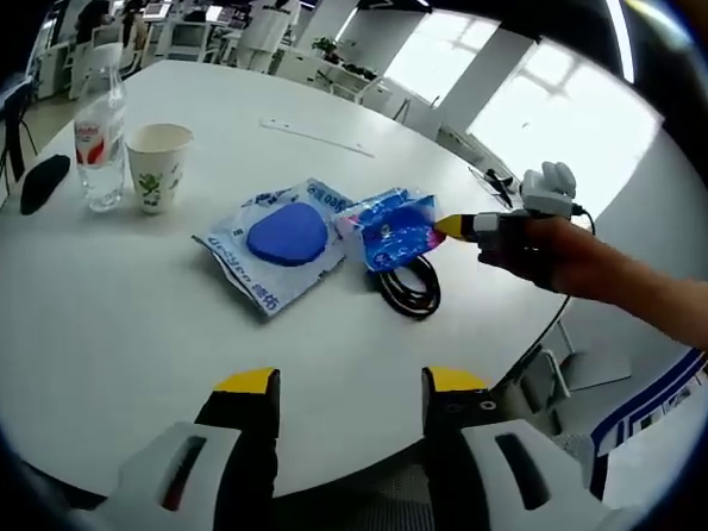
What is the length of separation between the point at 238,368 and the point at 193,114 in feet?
1.529

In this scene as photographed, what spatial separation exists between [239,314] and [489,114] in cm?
316.5

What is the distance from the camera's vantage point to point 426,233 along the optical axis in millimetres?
312

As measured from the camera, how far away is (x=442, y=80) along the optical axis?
8.880 ft

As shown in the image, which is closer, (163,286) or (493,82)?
(163,286)

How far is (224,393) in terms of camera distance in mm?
80

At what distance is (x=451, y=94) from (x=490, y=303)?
3294 mm

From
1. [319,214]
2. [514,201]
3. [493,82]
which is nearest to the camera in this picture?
[319,214]

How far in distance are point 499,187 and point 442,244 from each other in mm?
1354

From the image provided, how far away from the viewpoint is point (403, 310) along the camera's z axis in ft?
0.953

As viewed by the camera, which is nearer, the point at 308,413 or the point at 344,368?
the point at 308,413

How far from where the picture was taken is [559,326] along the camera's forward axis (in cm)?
108.7

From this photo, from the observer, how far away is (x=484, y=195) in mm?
1054

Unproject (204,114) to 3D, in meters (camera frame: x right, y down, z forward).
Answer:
(-0.295, -0.294, 0.362)

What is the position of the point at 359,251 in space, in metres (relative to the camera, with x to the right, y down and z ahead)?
(0.007, -0.015, 0.278)

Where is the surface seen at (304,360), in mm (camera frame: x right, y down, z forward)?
(-43, 81, 202)

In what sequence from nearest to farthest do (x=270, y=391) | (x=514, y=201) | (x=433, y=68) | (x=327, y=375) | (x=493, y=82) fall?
(x=270, y=391) < (x=327, y=375) < (x=514, y=201) < (x=493, y=82) < (x=433, y=68)

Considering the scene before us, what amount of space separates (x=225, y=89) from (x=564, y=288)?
0.809 metres

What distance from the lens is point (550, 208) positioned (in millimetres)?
208

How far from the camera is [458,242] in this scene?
1.679 feet

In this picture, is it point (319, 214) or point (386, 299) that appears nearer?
point (386, 299)

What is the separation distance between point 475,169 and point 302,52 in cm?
249.0

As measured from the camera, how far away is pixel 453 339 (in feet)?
1.016
